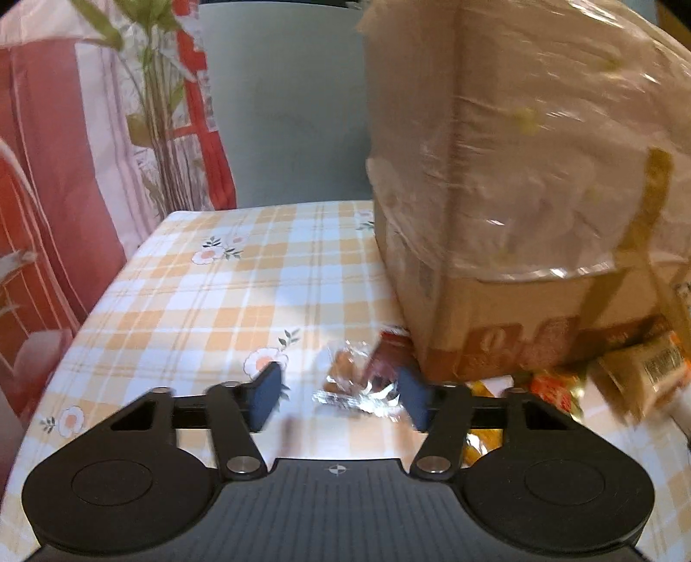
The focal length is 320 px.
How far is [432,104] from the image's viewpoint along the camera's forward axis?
10.7cm

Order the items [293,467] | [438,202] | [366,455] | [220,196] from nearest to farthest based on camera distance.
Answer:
[293,467], [438,202], [366,455], [220,196]

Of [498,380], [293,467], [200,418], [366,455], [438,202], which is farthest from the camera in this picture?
[498,380]

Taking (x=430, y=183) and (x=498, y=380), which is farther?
(x=498, y=380)

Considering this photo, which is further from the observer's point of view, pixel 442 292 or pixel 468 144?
pixel 442 292

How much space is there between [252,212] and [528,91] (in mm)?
380

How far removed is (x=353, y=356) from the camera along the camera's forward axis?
21.3 centimetres

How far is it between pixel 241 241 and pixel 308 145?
38.16 inches

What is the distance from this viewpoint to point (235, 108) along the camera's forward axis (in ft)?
2.87

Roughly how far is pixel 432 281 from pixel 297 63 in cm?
118.6

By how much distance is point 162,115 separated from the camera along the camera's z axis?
42.4cm

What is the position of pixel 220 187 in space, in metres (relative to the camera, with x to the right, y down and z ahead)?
(-0.250, -0.229, 0.646)

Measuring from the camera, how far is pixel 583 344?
16.9cm

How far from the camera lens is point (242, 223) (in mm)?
387

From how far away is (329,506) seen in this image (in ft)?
0.16

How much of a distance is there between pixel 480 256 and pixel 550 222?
3.6cm

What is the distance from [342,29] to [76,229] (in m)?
1.30

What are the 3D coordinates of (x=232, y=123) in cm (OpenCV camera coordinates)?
(-33.0, -54.1, 89.6)

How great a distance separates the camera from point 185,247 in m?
0.35

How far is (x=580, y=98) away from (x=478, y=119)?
0.05m

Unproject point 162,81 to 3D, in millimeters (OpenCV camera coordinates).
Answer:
(-292, -354, 398)

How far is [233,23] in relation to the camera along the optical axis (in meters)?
0.72

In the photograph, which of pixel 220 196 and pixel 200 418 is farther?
pixel 220 196
